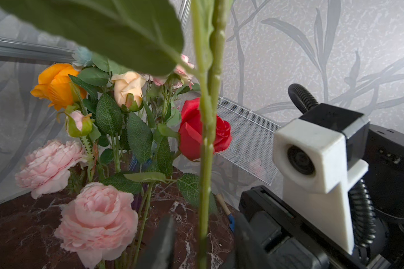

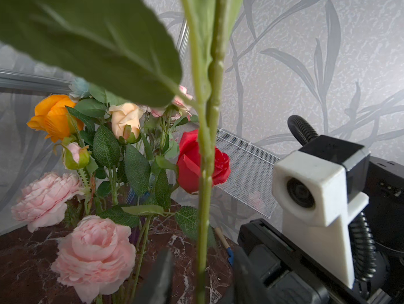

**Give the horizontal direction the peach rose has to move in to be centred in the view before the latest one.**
right

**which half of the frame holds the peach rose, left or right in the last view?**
left

